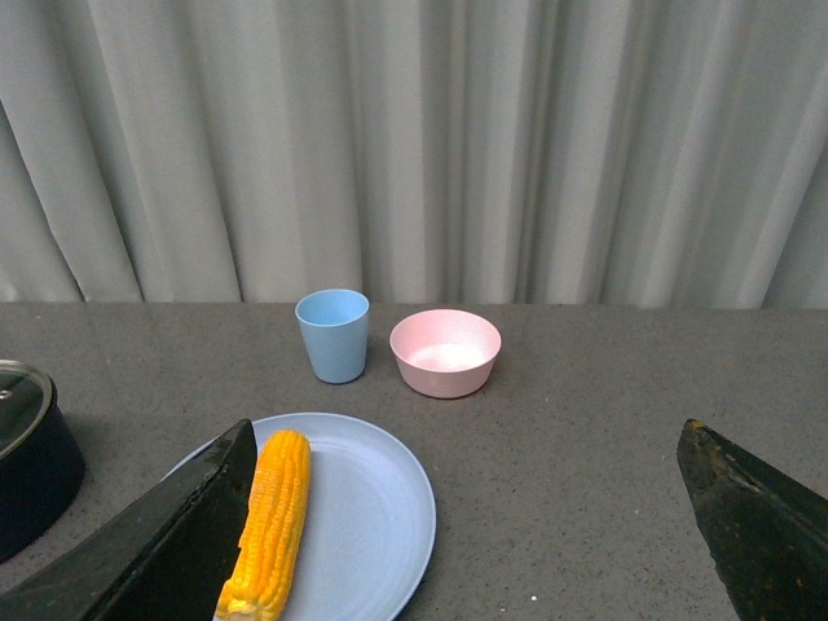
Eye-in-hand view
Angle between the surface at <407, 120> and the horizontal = 89 deg
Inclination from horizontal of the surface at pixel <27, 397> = 52 deg
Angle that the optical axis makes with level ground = 30 deg
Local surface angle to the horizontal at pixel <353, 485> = 1 deg
